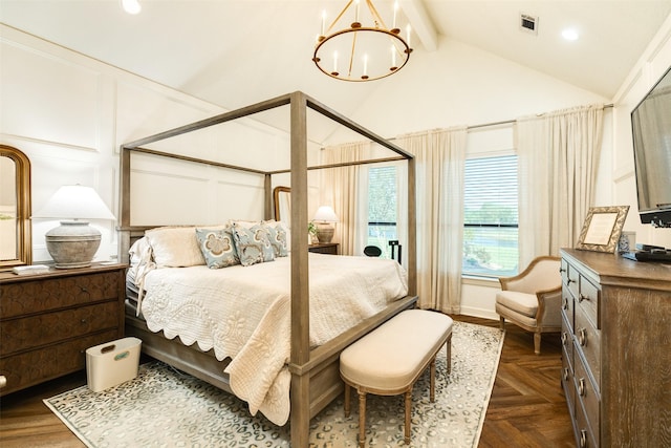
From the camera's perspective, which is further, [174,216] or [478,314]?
[478,314]

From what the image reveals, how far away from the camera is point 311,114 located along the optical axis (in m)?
4.32

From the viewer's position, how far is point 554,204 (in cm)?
326

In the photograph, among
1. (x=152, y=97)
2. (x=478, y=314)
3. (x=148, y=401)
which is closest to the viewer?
(x=148, y=401)

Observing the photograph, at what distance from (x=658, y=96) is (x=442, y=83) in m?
2.86

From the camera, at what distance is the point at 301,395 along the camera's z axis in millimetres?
1479

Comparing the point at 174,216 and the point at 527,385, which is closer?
the point at 527,385

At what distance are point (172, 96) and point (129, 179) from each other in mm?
1010

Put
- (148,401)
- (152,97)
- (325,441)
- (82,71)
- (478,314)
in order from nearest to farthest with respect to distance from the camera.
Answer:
(325,441) → (148,401) → (82,71) → (152,97) → (478,314)

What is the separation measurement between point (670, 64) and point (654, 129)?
651mm

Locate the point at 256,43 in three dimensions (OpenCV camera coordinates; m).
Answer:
(-0.83, -1.89, 3.12)

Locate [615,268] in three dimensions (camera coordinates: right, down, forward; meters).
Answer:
(1.10, 0.17, 1.17)

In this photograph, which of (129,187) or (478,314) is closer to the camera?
(129,187)

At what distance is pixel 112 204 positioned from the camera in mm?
2697

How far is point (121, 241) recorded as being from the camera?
107 inches

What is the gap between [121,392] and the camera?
2.04 metres

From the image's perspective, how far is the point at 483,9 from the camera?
285cm

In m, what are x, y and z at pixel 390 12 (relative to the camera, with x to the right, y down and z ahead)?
(0.65, -2.49, 3.50)

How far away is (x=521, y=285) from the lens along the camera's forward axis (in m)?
3.27

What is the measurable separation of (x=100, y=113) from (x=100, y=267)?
4.46 feet

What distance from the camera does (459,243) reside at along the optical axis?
383 cm

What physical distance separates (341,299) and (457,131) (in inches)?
116

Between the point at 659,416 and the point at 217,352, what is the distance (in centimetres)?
193
